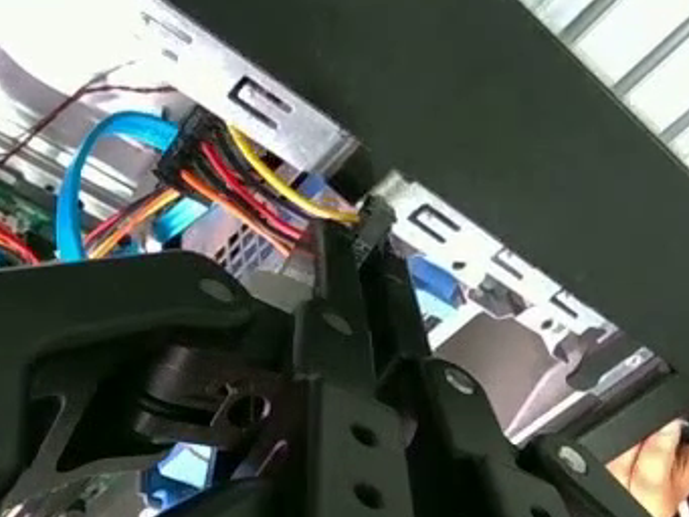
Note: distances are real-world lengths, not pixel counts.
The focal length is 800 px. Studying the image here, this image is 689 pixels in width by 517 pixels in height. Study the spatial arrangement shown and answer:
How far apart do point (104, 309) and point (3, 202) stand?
262 mm

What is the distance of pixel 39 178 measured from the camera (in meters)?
0.331

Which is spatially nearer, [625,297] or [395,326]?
[395,326]

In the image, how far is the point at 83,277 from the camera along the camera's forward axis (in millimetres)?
99

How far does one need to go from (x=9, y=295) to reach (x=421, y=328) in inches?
3.14

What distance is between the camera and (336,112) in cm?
14.7

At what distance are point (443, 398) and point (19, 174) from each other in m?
0.259

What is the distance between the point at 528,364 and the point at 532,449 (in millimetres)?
141

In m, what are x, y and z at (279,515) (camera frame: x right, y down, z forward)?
(-0.007, 0.028, 0.083)

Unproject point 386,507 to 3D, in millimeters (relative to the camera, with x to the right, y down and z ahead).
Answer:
(4, 26, 83)

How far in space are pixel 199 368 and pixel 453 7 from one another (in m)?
0.074

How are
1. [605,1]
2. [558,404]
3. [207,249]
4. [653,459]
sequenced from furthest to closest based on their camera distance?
[653,459] → [605,1] → [207,249] → [558,404]

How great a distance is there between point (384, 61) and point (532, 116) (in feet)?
0.103

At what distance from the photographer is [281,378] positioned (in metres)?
0.111

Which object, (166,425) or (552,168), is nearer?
(166,425)

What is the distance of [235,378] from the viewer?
117 millimetres

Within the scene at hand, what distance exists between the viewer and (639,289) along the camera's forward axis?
0.190 metres

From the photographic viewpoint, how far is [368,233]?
16.0 centimetres

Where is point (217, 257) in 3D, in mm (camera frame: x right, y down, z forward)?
(-40, 0, 250)

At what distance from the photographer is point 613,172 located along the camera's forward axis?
0.545ft

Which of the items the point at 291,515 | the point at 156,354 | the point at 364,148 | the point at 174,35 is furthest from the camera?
the point at 364,148

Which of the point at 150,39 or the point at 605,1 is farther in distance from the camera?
the point at 605,1

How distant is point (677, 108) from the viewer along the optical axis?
0.376 meters
